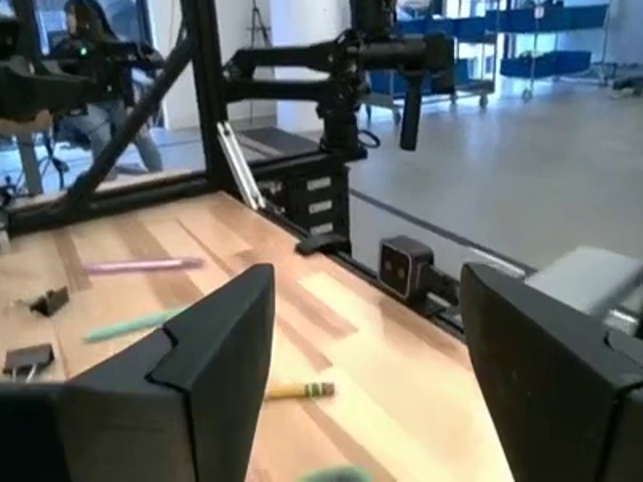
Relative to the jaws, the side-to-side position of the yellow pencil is 0.018m left.
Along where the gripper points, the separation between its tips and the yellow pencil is 0.205m.
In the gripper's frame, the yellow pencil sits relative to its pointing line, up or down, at 0.198m down.
